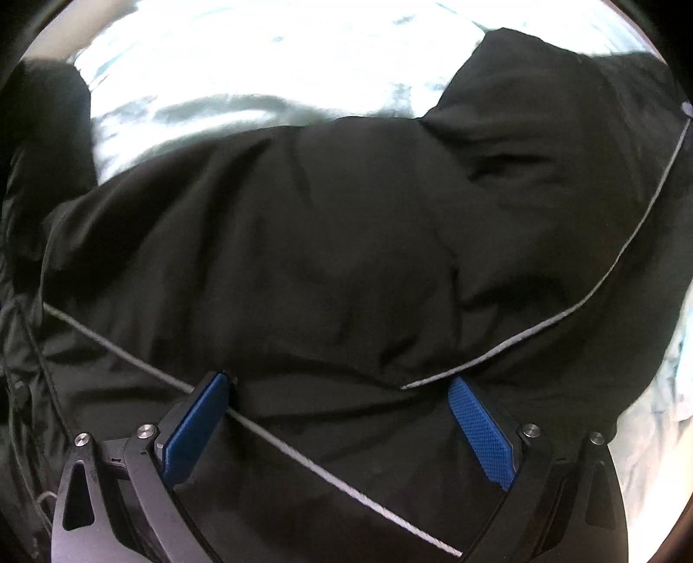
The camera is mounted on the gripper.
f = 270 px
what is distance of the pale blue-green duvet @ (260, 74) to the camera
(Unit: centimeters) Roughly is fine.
14

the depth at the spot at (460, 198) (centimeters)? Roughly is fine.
10

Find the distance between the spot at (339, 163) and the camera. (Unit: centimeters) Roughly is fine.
11

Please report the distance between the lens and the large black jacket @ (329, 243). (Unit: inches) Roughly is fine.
4

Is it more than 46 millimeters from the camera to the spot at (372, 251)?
Yes.

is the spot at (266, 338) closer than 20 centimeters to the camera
Yes.

